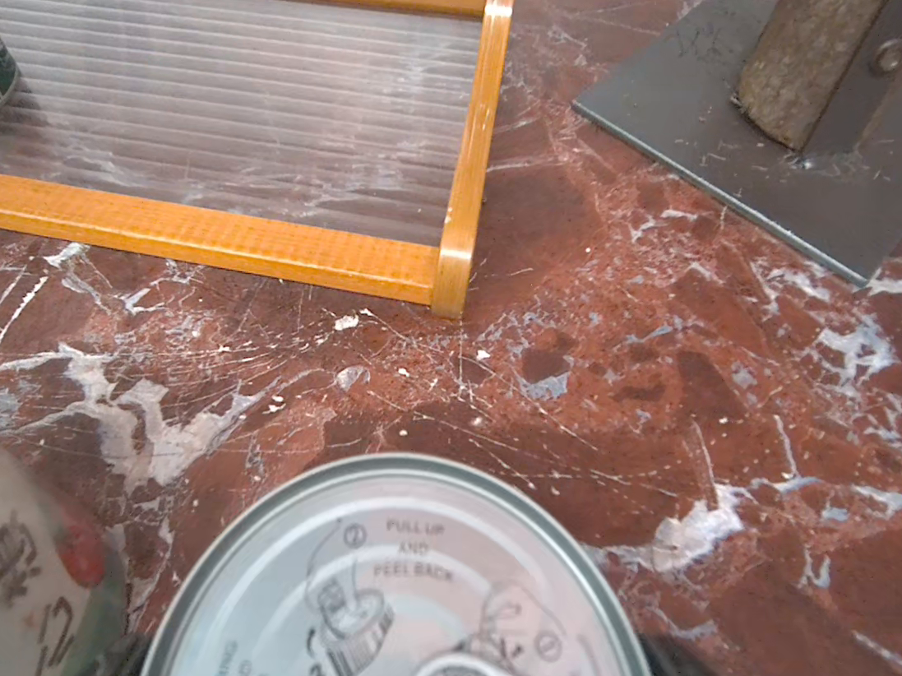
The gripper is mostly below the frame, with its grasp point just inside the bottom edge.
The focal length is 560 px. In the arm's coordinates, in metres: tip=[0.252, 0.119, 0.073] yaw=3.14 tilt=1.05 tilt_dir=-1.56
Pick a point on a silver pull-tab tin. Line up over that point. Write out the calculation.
Silver pull-tab tin: pixel (389, 655)
Where the gripper would land: (395, 657)
Gap right in the picture ≈ -0.001 m
Gap up in the picture ≈ -0.001 m
Picture right, in the arm's axes = (cos(yaw), sin(yaw)) = (cos(3.14), sin(3.14)) = (-1.000, 0.002)
Picture up, in the arm's axes = (-sin(yaw), cos(yaw)) = (-0.002, -1.000)
Move = gap right × picture right + gap up × picture up = -0.001 × (-1.000, 0.002) + (-0.001) × (-0.002, -1.000) = (0.001, 0.001) m
Target = tip + move = (0.252, 0.119) + (0.001, 0.001) = (0.253, 0.120) m
Length of the move = √(0.001² + 0.001²) = 0.001 m
Lined up before the move (within 0.02 m)? 0.001 < 0.02, so yes
